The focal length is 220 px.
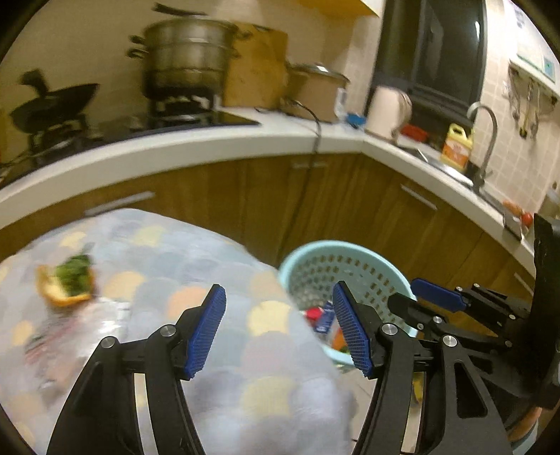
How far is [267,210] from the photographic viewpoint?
627 millimetres

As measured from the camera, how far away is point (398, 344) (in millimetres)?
63

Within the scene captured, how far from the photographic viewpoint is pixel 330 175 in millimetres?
716

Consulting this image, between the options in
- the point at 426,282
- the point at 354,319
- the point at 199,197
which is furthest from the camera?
the point at 199,197

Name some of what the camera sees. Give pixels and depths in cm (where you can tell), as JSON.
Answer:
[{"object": "pastel patterned cloth", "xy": [194, 267], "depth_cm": 26.4}, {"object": "steel steamer pot", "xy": [187, 54]}, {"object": "yellow bottle", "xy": [457, 147], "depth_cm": 75.2}, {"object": "tap", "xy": [494, 129]}, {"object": "light blue perforated trash basket", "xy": [365, 267], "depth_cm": 46.1}, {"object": "kettle", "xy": [388, 111], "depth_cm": 73.6}]

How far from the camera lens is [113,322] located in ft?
0.571

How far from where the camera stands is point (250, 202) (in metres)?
0.565

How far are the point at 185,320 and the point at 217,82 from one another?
651 mm

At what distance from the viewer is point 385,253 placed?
0.763 meters

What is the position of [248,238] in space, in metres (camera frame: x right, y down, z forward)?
(-0.093, 0.033, 0.643)

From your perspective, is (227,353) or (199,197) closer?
(227,353)

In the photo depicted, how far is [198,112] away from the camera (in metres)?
0.572

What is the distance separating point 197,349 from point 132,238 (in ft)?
0.923

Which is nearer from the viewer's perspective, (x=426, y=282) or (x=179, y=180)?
(x=426, y=282)

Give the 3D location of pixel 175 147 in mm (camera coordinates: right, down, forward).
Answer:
(-190, -148, 350)

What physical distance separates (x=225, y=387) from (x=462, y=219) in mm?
710

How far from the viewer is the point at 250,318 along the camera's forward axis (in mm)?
226

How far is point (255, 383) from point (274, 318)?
0.262 ft
